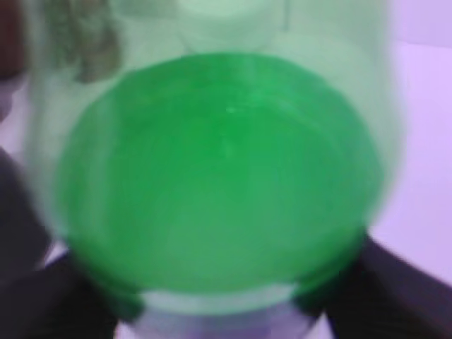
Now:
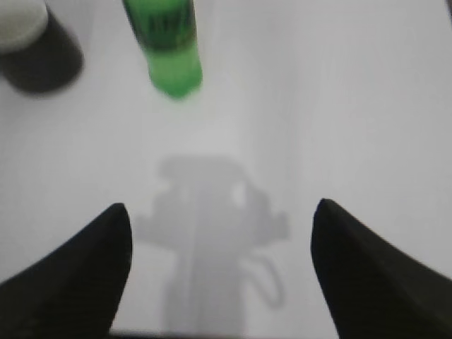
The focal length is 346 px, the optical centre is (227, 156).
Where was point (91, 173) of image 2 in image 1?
out of view
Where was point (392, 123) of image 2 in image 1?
out of view
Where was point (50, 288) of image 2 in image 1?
on the gripper
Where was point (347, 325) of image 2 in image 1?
on the gripper
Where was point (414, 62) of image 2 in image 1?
out of view
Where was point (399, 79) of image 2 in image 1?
out of view
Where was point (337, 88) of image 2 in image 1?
out of view
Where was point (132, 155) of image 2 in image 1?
out of view
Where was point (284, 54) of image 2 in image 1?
out of view
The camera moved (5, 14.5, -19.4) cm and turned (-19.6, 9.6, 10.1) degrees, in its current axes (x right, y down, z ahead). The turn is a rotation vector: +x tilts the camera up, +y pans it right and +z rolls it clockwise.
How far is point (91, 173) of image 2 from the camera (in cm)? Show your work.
Same point in image 1: out of view, so can't triangulate
Depth ≈ 34.3 cm
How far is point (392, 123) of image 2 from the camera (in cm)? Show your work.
Same point in image 1: out of view, so can't triangulate
Depth ≈ 36.4 cm
